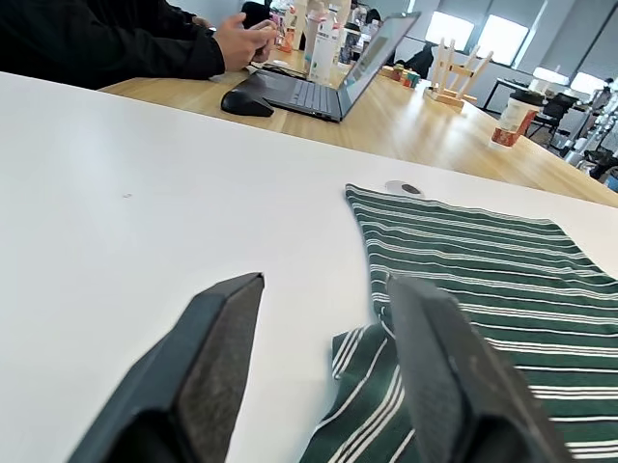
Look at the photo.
How far is point <70, 404> from me, looking through this camera?
Answer: 5.4 inches
Could you estimate how far point <434, 207> is from the camera?
Answer: 14.7 inches
camera to point <156, 349> distance pls
Answer: 2.4 inches
How far away from the viewer does point <101, 280> sit?
Answer: 7.6 inches
Tell me the distance from the camera to point <59, 356>.
Answer: 6.0 inches
Camera-wise, point <307, 52> or point <296, 345>, which is closer?
Answer: point <296, 345>
How long would a straight line from point <156, 349> to point <101, 280> be?
Answer: 6.7 inches
